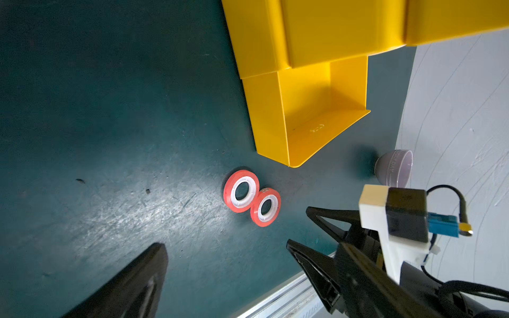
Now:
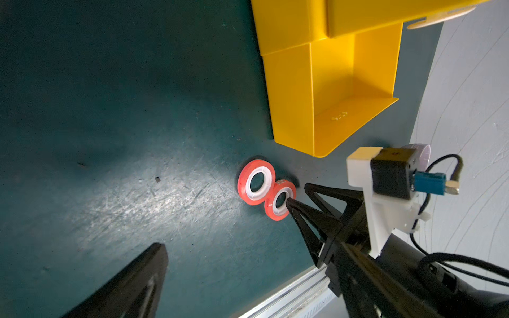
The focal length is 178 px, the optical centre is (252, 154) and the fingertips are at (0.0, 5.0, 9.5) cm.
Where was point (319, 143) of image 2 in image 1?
[293, 155]
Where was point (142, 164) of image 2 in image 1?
[134, 178]
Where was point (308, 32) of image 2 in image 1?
[275, 63]
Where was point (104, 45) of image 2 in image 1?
[100, 79]
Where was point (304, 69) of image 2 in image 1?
[275, 92]
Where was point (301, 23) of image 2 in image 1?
[269, 55]
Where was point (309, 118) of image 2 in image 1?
[283, 133]
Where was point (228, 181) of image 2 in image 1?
[215, 191]
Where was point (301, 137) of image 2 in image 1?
[278, 150]
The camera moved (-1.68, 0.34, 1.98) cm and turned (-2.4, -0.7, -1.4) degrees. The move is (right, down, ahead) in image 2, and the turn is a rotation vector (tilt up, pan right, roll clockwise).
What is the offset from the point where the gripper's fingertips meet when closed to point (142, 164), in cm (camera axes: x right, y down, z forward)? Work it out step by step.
Match in image 1: (134, 178)
Lens distortion: small
Without the rotation = (134, 178) rotated by (2.4, 0.7, 1.4) degrees = (137, 167)
Shift in x = 137 - 142 = -5 px, too small to triangulate
Depth ≈ 13.9 cm
Right of the camera = (x - centre x) × depth / focal length = (142 - 252) × 13.9 / 178 = -8.6 cm
Down from the camera = (y - centre y) × depth / focal length = (164 - 154) × 13.9 / 178 = 0.8 cm
From the fingertips = (right, down, depth) - fingertips = (-8.6, 0.8, 13.9) - (0.0, 5.0, 9.5) = (-8.6, -4.2, 4.4) cm
Is that point where the fingertips would close? no
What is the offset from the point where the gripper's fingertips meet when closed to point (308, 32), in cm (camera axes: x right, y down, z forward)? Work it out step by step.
Match in image 1: (275, 63)
Lens distortion: small
Without the rotation = (275, 63) rotated by (2.4, 0.7, 1.4) degrees = (280, 54)
Shift in x = 280 - 308 = -28 px
Pixels from centre = 280 - 252 = 28 px
Depth = (focal length × move right - pixels from centre × move ahead) / shift = (178 × (-1.68) - 28 × 1.98) / (-28) = (-299.04 - 55.44) / (-28) = -354.48 / (-28) = 12.7 cm
Right of the camera ≈ 4.0 cm
Down from the camera ≈ -8.2 cm
From the fingertips = (right, down, depth) - fingertips = (4.0, -8.2, 12.7) - (0.0, 5.0, 9.5) = (4.0, -13.2, 3.2) cm
Is that point where the fingertips would close? no
